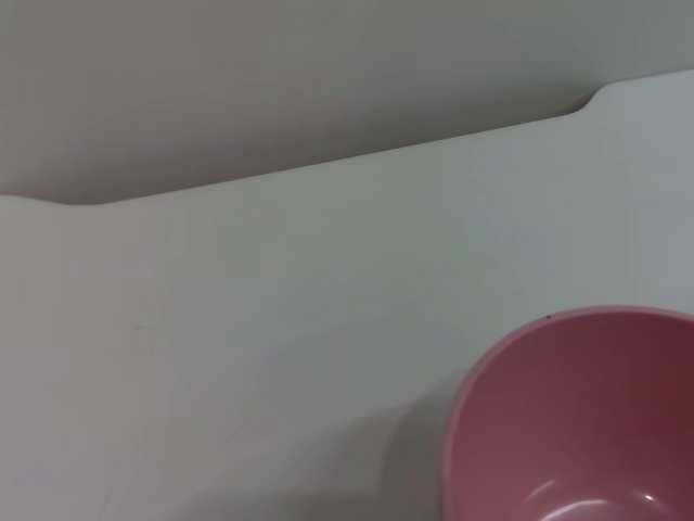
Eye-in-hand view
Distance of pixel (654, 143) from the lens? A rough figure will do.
approx. 16 inches
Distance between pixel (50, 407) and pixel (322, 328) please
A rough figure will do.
approx. 5 inches
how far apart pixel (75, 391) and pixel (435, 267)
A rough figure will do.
approx. 7 inches
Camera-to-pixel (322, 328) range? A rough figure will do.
approx. 12 inches
